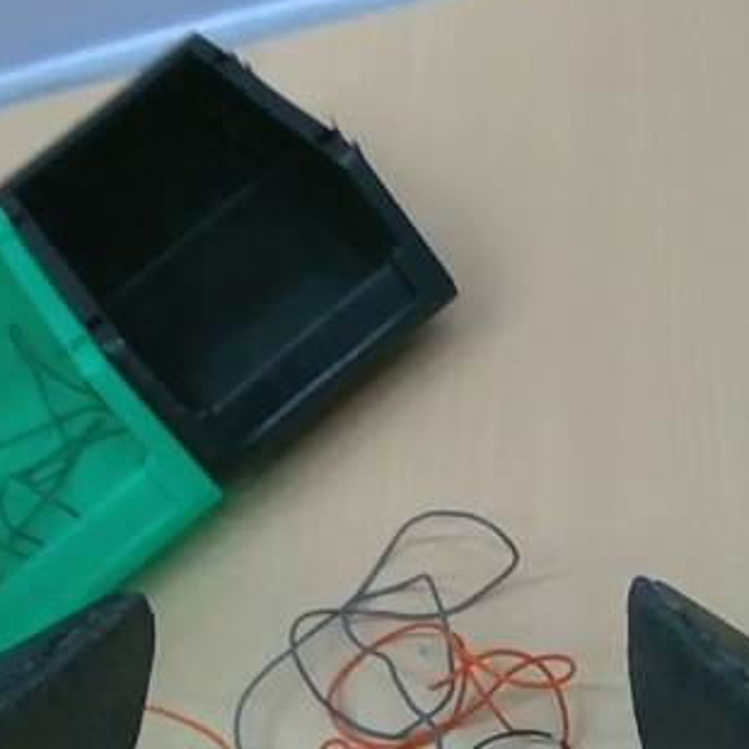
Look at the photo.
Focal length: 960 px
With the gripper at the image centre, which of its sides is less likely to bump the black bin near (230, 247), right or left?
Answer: Right.
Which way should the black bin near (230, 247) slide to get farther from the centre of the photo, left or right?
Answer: Left.
